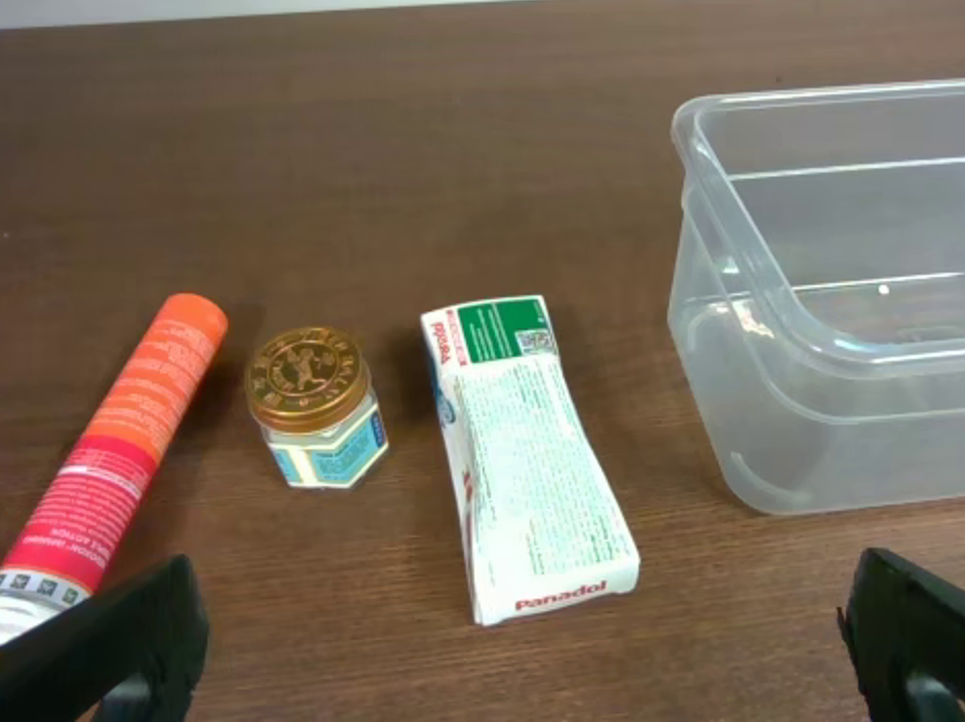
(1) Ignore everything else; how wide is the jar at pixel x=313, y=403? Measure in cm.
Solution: 3.7 centimetres
